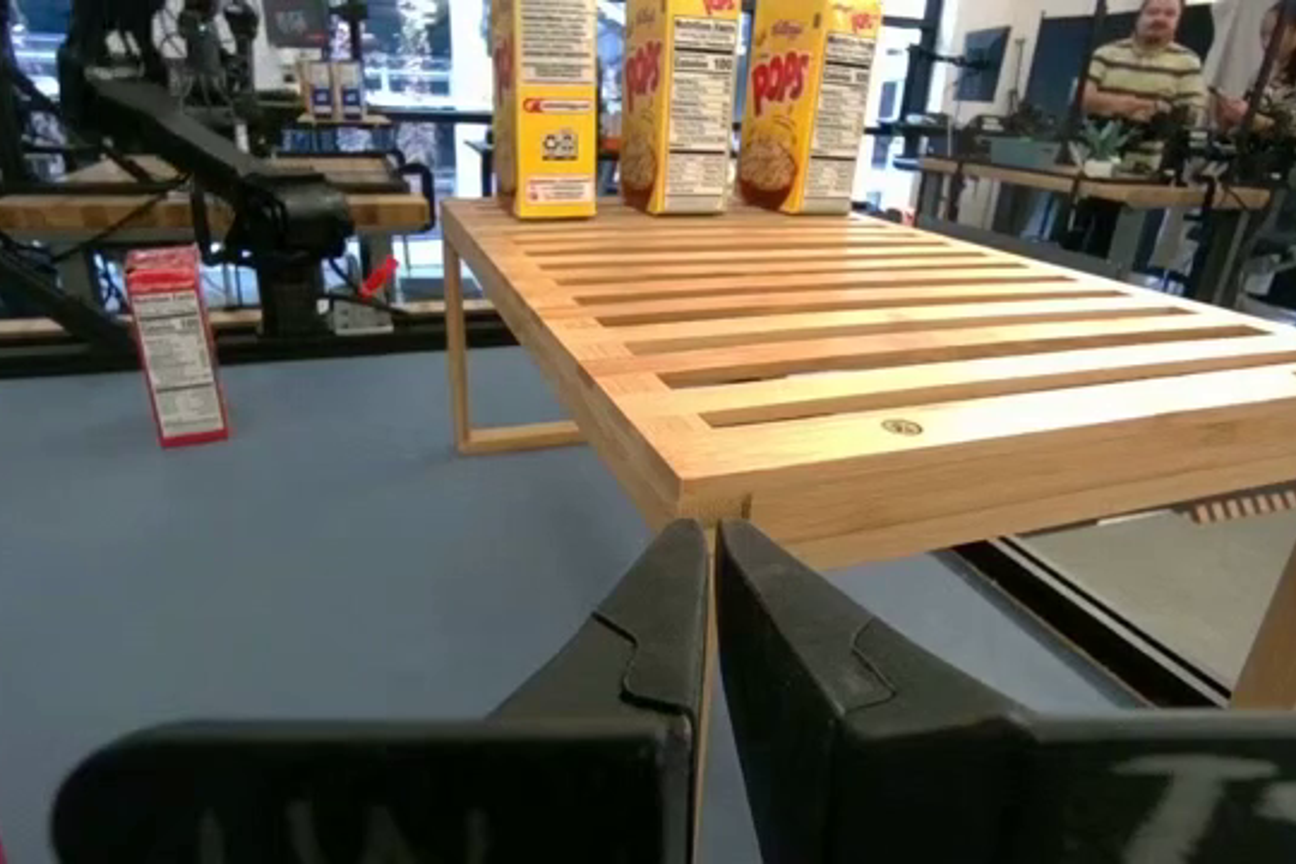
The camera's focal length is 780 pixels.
How far back from the lens is the small red cardboard cereal box at pixel [171, 332]? Answer in a sentence.
=> I'd say 51.0 centimeters.
Let me know the length of the small red cardboard cereal box at pixel [171, 332]. Tell me briefly.
=> Best guess, 13.2 centimeters.
Measure the straight-line distance from the small red cardboard cereal box at pixel [171, 332] to the yellow cereal box at pixel [812, 34]. Tell me briefly.
=> About 44.1 centimeters, straight-line.
